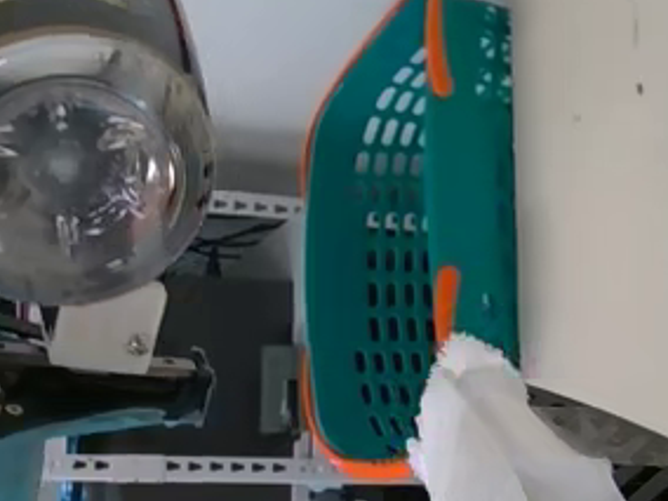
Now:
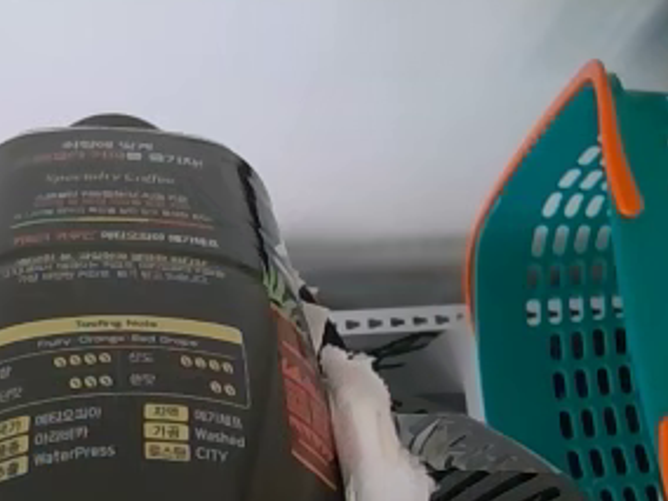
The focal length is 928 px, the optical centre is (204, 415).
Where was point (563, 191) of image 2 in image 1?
[396, 87]
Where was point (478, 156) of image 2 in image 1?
[329, 52]
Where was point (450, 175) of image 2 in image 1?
[303, 67]
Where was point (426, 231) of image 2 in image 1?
[276, 122]
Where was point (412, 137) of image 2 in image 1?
[273, 22]
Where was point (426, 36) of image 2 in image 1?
out of view
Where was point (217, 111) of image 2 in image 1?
out of view
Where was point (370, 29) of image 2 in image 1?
out of view
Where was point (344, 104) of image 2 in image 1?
out of view
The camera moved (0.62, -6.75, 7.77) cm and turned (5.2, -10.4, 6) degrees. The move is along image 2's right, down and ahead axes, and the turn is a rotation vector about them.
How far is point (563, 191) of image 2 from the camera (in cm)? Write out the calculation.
Match in image 1: (396, 87)
Lens distortion: small
Without the rotation = (396, 87) rotated by (-5.2, 10.4, -6) degrees = (539, 137)
Disparity in y = 137 - 191 = -54 px
Pixels from centre = 137 - 415 = -278 px
Depth = (focal length · move down - pixels from centre · move ahead) / disparity = (928 · (-6.75) - (-278) · 7.77) / (-54) = (-6264 - (-2160.06)) / (-54) = -4103.94 / (-54) = 76.0 cm
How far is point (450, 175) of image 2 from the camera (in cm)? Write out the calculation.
Match in image 1: (303, 67)
Lens distortion: small
Without the rotation = (303, 67) rotated by (-5.2, 10.4, -6) degrees = (439, 133)
Disparity in y = 133 - 175 = -42 px
Pixels from centre = 133 - 415 = -282 px
Depth = (focal length · move down - pixels from centre · move ahead) / disparity = (928 · (-6.75) - (-282) · 7.77) / (-42) = (-6264 - (-2191.14)) / (-42) = -4072.86 / (-42) = 97.0 cm
